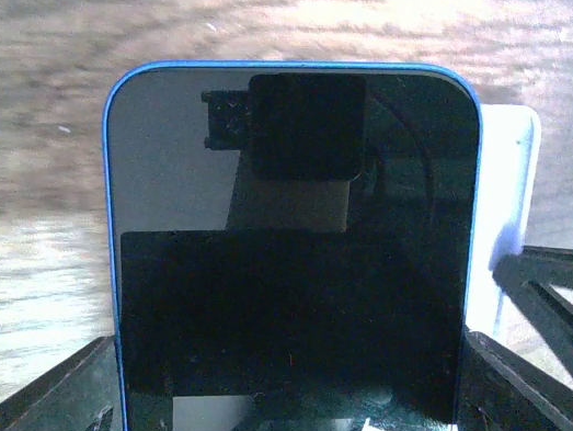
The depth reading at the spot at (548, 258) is 20 cm.
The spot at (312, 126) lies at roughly 8 cm from the camera.
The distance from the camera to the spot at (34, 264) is 13 cm.
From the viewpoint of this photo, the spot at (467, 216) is 8 cm away.
